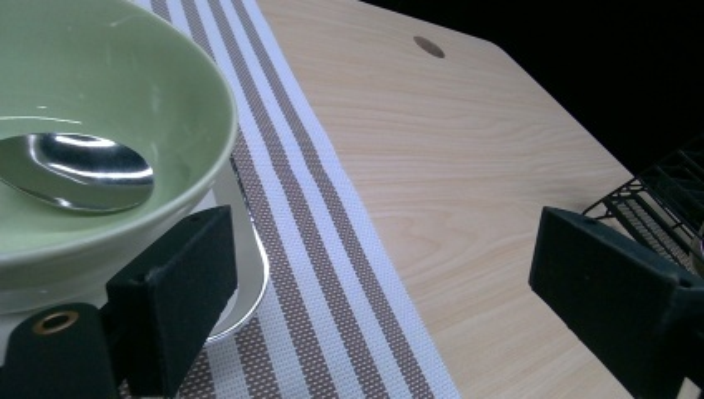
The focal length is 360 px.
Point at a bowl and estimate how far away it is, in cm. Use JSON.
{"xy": [108, 77], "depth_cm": 14.9}
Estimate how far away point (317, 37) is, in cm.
35.5
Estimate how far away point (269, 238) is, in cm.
18.1
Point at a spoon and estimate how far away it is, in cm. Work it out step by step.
Pixel: (73, 170)
Edges: (77, 133), (77, 210)
Size in the image = 210 − 133 = 77 px
True size ≈ 3.1 cm
Distance = focal length × true size ÷ size in the image = 360 × 3.1 ÷ 77 = 14.5 cm
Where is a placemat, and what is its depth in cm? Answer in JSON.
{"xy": [332, 341], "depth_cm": 16.1}
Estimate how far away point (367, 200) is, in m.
0.233
